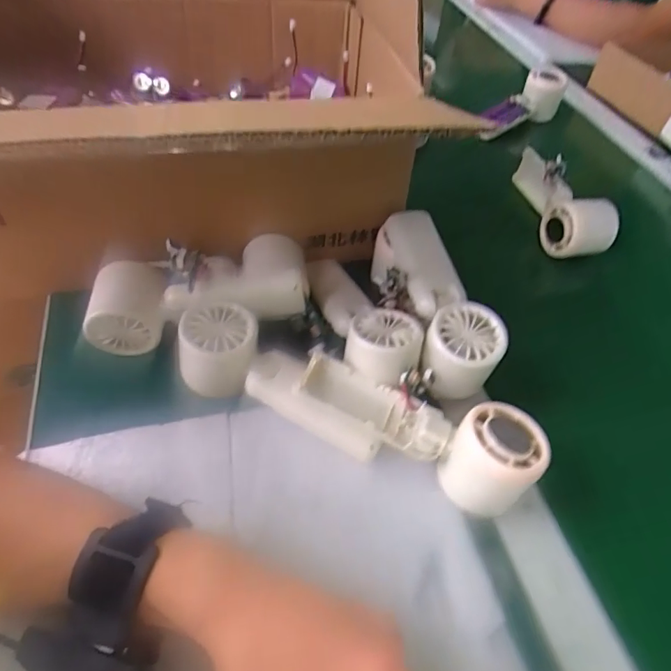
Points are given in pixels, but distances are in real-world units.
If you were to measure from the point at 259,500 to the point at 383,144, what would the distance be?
0.758ft

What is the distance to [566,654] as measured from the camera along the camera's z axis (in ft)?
0.935

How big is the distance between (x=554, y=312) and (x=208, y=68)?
1.788 feet

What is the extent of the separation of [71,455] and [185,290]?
0.454 feet

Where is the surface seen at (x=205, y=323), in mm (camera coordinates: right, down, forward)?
(-93, -9, 352)

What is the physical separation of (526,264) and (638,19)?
723mm

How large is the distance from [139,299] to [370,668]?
0.281m

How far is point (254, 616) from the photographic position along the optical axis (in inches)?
8.44

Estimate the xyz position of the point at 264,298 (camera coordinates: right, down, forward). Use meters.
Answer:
(-0.054, -0.028, 0.372)

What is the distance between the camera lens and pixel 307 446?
1.106 feet

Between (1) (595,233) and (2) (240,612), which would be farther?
(1) (595,233)

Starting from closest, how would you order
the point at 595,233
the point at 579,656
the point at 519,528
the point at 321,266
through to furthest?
the point at 579,656 < the point at 519,528 < the point at 321,266 < the point at 595,233

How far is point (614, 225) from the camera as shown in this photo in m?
0.501

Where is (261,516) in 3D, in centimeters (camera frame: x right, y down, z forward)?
(-4.6, 11.4, 31.0)

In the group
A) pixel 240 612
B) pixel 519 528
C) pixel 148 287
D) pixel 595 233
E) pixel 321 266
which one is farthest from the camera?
pixel 595 233

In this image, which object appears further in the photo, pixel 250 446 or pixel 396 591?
pixel 250 446

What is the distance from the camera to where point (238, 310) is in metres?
0.360

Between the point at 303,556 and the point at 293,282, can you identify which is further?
the point at 293,282

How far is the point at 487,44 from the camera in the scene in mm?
1044

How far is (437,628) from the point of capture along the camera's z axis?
0.276 metres

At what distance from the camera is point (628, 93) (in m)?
0.814

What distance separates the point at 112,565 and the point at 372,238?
336 millimetres

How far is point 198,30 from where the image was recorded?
1.841 ft
